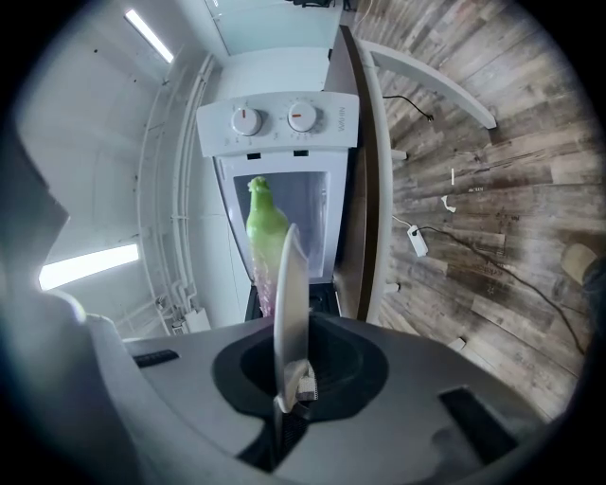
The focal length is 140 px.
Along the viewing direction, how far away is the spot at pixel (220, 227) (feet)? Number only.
7.7

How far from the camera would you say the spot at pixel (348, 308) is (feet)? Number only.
1.0

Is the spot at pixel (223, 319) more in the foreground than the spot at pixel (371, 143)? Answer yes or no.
no

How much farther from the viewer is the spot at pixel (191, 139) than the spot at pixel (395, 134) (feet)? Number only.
2.8

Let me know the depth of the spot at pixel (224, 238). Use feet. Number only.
7.8

